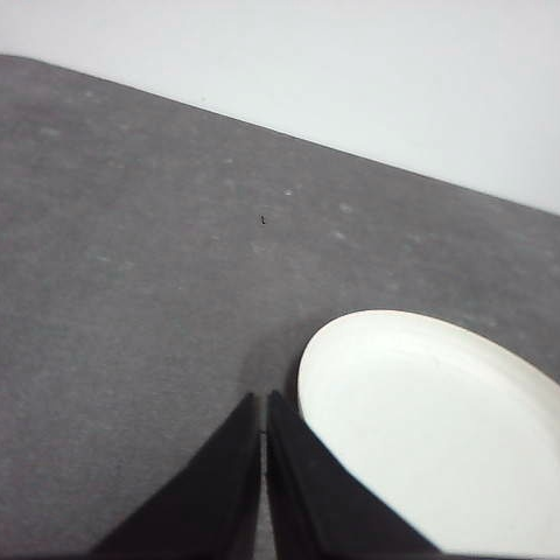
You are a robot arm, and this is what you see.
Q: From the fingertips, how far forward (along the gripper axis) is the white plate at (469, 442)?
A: 0.158m in the pointing direction.
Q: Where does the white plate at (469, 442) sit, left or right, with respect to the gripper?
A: Going by the photo, right.
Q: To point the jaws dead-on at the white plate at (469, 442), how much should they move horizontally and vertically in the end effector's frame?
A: The gripper should go 0.121m right and 0.130m down.
